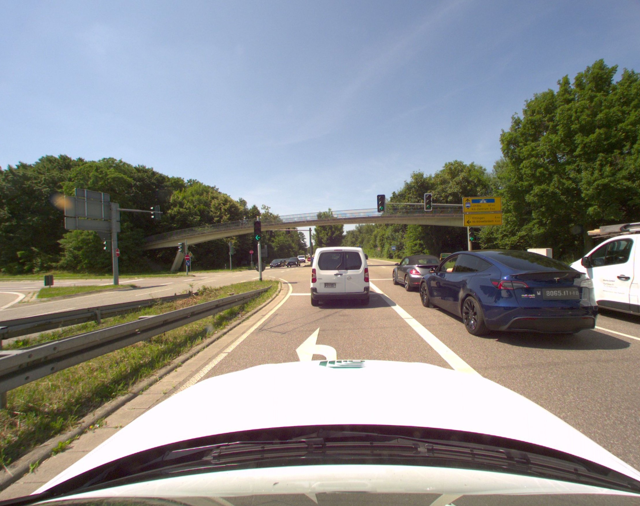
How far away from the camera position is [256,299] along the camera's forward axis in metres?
9.34

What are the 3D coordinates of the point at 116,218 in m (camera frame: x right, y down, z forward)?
(-14.28, -2.42, 20.95)

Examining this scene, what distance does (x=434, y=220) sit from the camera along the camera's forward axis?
33.5 m

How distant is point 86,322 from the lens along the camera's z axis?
668 centimetres

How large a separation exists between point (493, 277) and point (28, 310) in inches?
628

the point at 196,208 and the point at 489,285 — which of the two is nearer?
the point at 489,285

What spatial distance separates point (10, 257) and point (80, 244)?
620 inches

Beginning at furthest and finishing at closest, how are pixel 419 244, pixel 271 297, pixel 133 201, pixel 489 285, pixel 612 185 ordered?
pixel 133 201, pixel 419 244, pixel 612 185, pixel 271 297, pixel 489 285

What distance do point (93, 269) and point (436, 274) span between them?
53714mm

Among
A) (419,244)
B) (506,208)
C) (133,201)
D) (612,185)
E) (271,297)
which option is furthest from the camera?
(133,201)

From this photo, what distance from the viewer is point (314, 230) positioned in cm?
5093

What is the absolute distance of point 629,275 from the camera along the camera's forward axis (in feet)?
18.0

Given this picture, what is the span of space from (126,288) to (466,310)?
21409 mm

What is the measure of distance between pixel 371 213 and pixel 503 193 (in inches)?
652

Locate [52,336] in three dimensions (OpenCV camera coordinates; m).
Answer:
(-5.17, 1.60, 5.84)

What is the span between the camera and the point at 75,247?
1825 inches

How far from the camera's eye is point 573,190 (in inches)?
793

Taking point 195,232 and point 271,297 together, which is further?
point 195,232

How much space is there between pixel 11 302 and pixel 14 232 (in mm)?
46246

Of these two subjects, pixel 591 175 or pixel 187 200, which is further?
pixel 187 200

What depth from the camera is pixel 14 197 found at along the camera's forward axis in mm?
47944

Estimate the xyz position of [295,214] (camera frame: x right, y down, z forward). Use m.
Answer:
(-3.22, -5.18, 39.24)

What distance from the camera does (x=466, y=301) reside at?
5.31m
